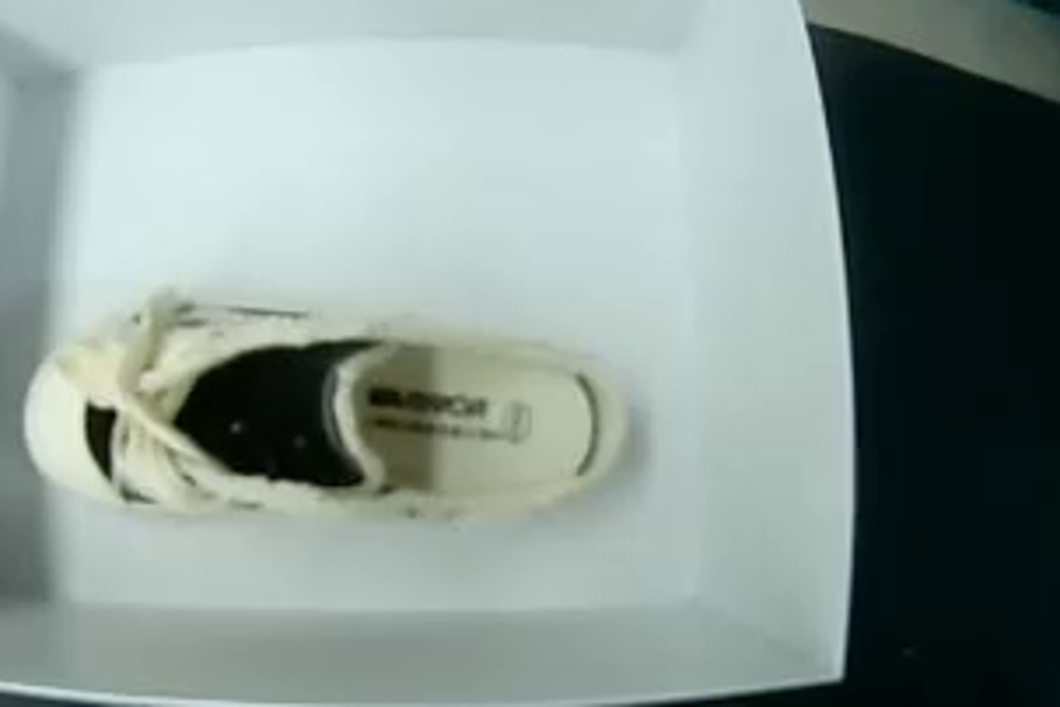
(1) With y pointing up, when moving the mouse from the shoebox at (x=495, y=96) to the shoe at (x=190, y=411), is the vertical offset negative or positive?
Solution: Negative
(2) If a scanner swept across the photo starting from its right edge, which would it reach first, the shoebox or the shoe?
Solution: The shoebox
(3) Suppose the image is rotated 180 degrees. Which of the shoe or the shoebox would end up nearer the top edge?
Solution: The shoe
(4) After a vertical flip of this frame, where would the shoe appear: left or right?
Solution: Left
